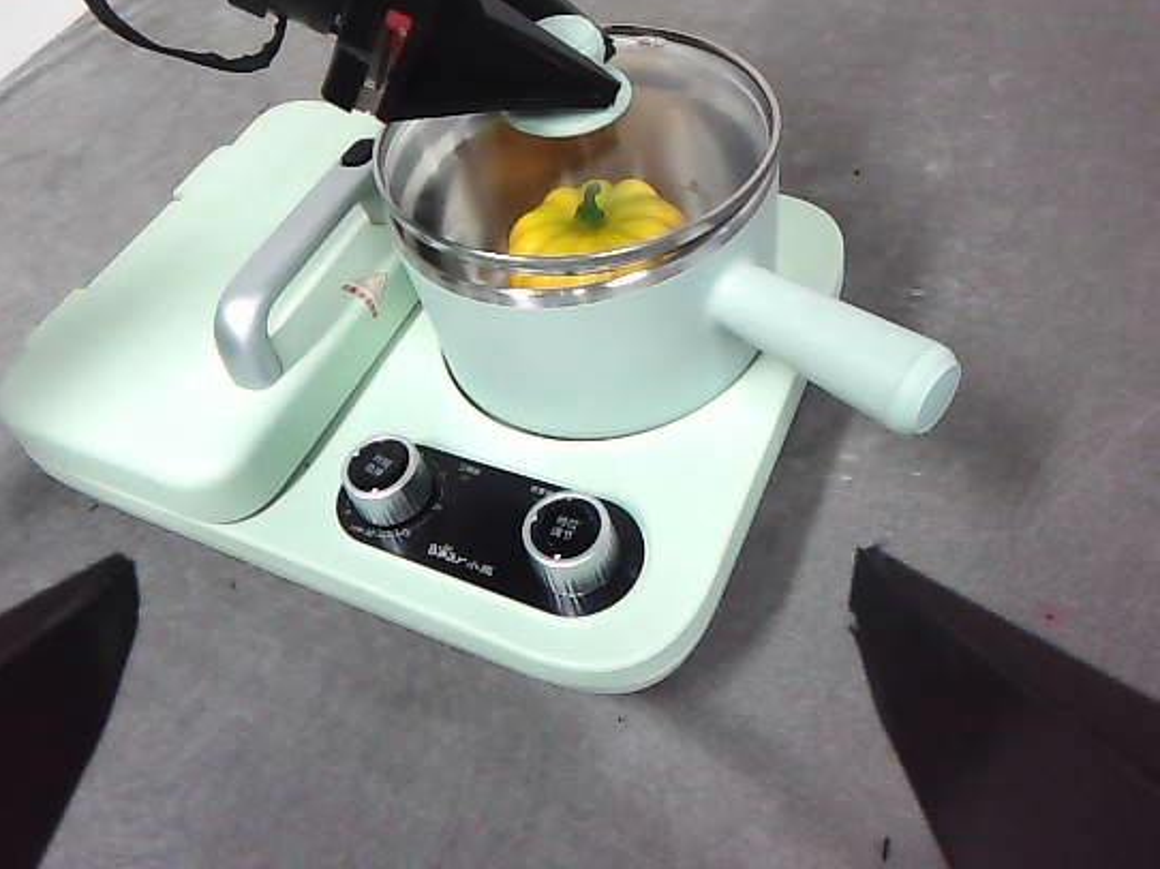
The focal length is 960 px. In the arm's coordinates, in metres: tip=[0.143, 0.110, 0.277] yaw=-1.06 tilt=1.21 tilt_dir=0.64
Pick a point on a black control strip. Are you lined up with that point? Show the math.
Black control strip: pixel (467, 531)
Going straight down, the gripper lands: below the image
Offset right in the image ≈ -0.073 m
Offset up in the image ≈ 0.158 m
Image right, in the arm's axes = (cos(yaw), sin(yaw)) = (cos(-1.06), sin(-1.06)) = (0.489, -0.872)
Image up, in the arm's axes = (-sin(yaw), cos(yaw)) = (0.872, 0.489)
Move = offset right * image right + offset up * image up = -0.073 * (0.489, -0.872) + 0.158 * (0.872, 0.489) = (0.102, 0.141) m
Target = tip + move = (0.143, 0.110) + (0.102, 0.141) = (0.245, 0.251) m
Distance to move = sqrt(0.102^2 + 0.141^2) = 0.174 m
Lined up (within 0.02 m)? 0.174 >= 0.02, so no
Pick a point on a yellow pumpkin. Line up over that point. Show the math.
Yellow pumpkin: pixel (591, 217)
Going straight down, the gripper lands: below the image
Offset right in the image ≈ -0.002 m
Offset up in the image ≈ 0.264 m
Image right, in the arm's axes = (cos(yaw), sin(yaw)) = (cos(-1.06), sin(-1.06)) = (0.489, -0.872)
Image up, in the arm's axes = (-sin(yaw), cos(yaw)) = (0.872, 0.489)
Move = offset right * image right + offset up * image up = -0.002 * (0.489, -0.872) + 0.264 * (0.872, 0.489) = (0.229, 0.131) m
Target = tip + move = (0.143, 0.110) + (0.229, 0.131) = (0.372, 0.241) m
Distance to move = sqrt(0.229^2 + 0.131^2) = 0.264 m
Lined up before the move (within 0.02 m)? 0.264 >= 0.02, so no
